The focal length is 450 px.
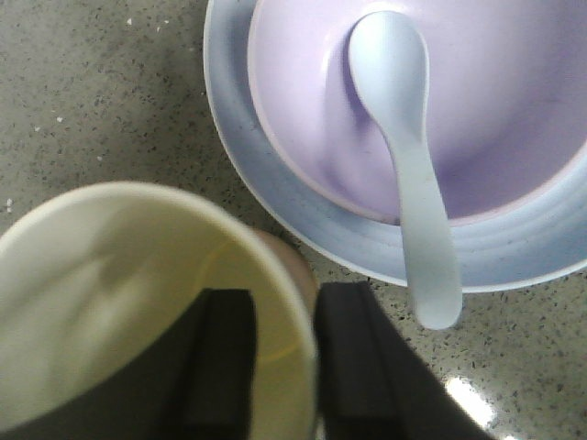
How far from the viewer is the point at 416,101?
8.06 inches

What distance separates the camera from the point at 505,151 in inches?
7.28

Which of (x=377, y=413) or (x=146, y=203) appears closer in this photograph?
(x=377, y=413)

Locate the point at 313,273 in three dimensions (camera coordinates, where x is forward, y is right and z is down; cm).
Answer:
(23.1, 1.5, 3.7)

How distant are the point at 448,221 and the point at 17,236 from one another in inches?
5.11

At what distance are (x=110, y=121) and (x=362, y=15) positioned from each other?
0.489ft

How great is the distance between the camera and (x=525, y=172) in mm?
169

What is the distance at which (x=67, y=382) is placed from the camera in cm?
13.4

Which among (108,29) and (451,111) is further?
(108,29)

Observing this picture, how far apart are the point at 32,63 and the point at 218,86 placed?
128 millimetres

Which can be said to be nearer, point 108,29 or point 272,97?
point 272,97

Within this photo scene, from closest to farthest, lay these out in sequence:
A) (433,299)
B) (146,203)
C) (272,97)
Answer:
(146,203), (433,299), (272,97)

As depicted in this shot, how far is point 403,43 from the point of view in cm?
22.3

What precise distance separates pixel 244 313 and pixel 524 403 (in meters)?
0.186

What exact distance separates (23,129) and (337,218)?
0.625 feet

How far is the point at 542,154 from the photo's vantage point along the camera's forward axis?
0.169 meters

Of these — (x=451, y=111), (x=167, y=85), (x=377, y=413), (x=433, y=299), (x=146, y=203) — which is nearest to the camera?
(x=377, y=413)

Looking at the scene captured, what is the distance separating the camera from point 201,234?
5.74 inches

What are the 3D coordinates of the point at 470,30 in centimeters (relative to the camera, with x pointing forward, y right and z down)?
(21.6, 8.8, -8.1)

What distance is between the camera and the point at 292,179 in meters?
0.223

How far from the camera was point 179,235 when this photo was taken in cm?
14.2

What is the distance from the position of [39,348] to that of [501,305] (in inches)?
7.72

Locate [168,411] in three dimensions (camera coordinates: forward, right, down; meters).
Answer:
(0.063, -0.016, 0.029)
